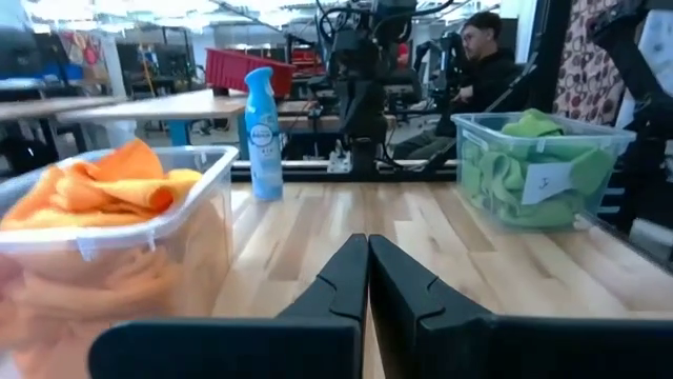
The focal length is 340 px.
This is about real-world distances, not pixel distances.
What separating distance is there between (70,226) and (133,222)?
0.038 m

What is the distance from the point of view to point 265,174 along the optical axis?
2.132 feet

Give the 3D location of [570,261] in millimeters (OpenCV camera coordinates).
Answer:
(302, 90, 439)

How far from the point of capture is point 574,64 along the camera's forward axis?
9.926 feet

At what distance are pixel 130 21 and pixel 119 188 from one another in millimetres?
5349

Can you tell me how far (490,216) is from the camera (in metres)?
0.573

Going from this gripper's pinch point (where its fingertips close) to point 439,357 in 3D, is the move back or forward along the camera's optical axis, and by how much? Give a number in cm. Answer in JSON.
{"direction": "back", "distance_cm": 5.8}

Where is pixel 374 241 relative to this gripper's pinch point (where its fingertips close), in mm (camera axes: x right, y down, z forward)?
(0, -5, -14)

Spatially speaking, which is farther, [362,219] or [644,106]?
[644,106]

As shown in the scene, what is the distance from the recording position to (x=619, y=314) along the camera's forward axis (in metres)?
0.345

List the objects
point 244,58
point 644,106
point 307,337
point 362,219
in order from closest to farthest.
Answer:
point 307,337, point 362,219, point 644,106, point 244,58

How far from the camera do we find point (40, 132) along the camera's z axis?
9.753 ft

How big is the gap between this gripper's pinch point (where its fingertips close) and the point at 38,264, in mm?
235

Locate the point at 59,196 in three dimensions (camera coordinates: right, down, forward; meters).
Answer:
(-0.224, 0.003, 0.270)

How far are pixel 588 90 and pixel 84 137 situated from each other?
4.799m

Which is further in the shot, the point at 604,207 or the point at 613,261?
the point at 604,207

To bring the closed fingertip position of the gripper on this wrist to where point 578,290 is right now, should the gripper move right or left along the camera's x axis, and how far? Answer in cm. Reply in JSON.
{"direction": "right", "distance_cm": 26.2}

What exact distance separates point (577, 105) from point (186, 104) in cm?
321.7

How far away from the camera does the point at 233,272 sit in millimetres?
432

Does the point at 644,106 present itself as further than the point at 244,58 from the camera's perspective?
No

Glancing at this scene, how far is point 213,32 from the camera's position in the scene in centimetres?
483.0

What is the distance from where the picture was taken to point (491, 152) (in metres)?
0.530

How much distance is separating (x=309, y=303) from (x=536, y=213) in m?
0.549

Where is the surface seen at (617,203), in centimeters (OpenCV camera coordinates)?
(61.1, 2.4, 73.8)

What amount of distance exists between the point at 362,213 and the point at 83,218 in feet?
1.402

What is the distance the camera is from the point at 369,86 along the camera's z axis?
0.498 metres

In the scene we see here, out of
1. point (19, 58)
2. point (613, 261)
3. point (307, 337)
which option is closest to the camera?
point (307, 337)
